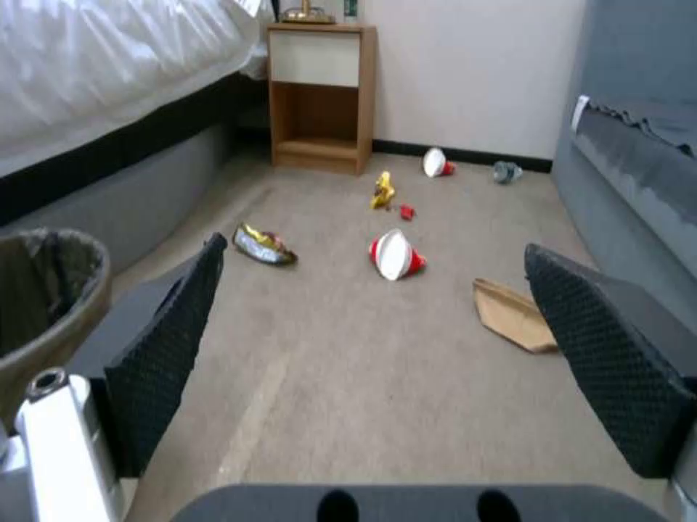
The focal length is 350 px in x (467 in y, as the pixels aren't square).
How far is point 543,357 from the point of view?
0.704m

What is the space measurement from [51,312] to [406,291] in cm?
67.1

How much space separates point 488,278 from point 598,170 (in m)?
0.389

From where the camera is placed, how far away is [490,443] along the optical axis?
55.8cm

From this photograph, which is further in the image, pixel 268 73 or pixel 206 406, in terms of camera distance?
pixel 268 73

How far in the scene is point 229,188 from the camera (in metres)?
1.313

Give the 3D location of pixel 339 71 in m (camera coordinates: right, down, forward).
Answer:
(-0.036, -0.527, 1.309)

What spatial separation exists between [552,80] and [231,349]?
1451 mm

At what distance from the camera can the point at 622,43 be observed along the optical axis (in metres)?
1.174

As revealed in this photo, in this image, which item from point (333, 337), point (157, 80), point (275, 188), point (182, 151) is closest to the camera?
point (333, 337)

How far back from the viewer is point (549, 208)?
49.90 inches

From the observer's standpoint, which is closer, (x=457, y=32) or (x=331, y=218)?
(x=331, y=218)

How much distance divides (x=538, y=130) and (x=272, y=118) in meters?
1.122

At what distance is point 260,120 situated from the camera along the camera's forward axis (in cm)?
173.9

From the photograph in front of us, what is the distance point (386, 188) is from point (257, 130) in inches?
32.53

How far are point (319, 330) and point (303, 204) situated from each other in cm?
55.6

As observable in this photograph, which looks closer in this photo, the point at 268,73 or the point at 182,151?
the point at 182,151

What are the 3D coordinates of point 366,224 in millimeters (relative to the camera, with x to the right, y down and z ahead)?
(54, -86, 1134)

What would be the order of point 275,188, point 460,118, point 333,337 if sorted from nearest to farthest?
point 333,337 < point 275,188 < point 460,118

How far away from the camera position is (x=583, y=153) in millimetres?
1077

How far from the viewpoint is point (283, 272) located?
91.4cm

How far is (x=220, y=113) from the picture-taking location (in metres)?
1.244

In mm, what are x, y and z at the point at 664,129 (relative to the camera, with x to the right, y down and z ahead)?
(683, -212, 756)
